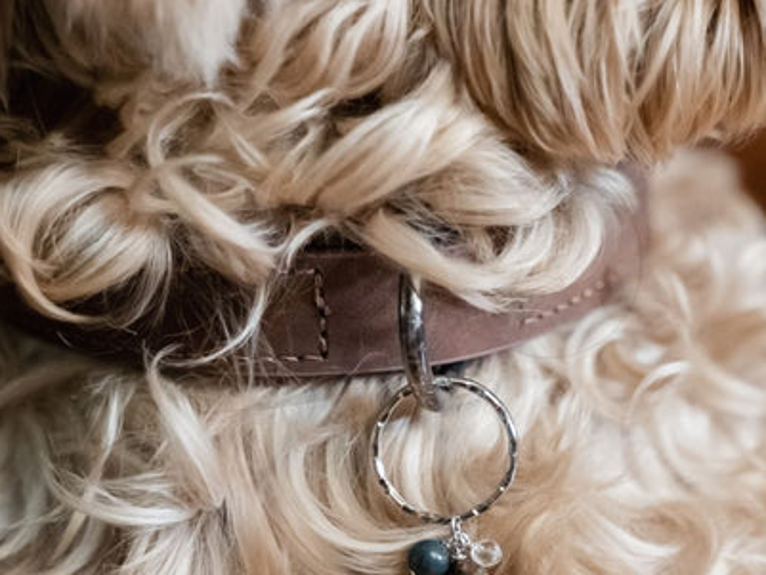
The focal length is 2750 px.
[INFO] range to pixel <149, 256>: 46.5 cm
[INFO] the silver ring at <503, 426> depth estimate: 47.9 cm
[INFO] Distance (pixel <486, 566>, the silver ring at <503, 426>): 2.6 cm
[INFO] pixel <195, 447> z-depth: 47.1 cm
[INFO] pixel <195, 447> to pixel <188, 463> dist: 0.3 cm
